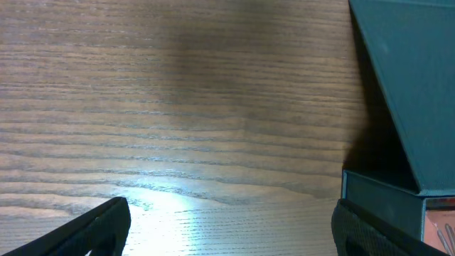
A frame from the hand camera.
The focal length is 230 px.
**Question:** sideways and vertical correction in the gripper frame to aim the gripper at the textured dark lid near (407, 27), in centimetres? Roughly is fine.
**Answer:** Aligning the claw with the textured dark lid near (407, 27) in the tool frame takes 17 centimetres to the right and 6 centimetres up.

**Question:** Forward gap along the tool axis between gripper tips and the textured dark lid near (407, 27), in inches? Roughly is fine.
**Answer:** For the fingertips to be even with the textured dark lid near (407, 27), the arm must advance 6 inches.

